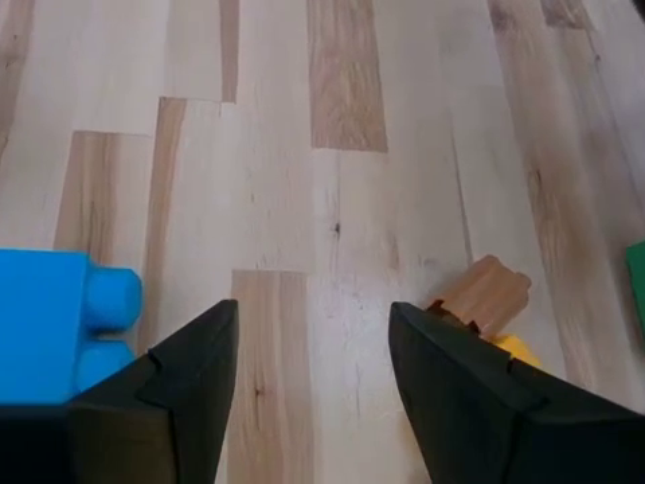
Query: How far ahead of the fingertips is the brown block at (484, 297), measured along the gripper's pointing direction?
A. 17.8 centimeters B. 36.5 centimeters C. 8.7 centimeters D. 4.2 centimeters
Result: C.
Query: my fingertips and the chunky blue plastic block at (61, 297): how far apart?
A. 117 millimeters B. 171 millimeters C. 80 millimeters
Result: A.
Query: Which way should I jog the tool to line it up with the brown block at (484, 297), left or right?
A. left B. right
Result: B.
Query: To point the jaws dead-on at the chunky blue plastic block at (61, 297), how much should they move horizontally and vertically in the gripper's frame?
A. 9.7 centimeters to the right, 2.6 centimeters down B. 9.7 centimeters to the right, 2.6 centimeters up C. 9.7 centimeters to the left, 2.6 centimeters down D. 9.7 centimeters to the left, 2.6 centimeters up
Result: C.
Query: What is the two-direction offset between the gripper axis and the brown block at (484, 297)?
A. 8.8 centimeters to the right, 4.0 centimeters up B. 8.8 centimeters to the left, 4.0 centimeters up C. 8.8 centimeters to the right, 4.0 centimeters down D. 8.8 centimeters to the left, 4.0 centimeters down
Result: C.
